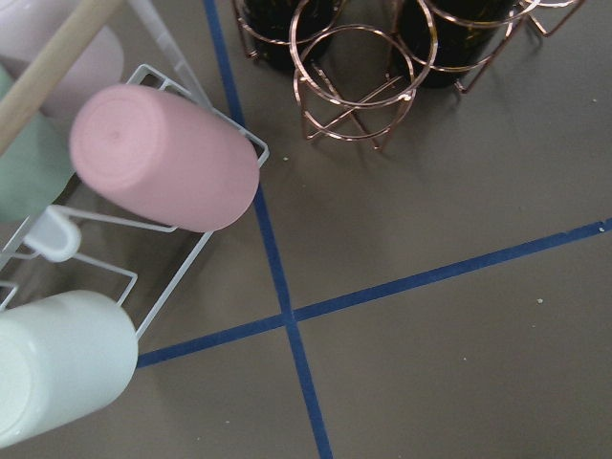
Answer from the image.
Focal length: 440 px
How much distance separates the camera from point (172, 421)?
Depth: 348 mm.
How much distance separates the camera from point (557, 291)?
Depth: 356 mm.
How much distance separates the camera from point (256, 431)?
Depth: 346 mm.
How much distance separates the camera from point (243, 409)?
Depth: 348 mm.
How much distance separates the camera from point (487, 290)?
Depth: 357 mm.
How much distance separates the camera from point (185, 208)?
Depth: 253 mm.
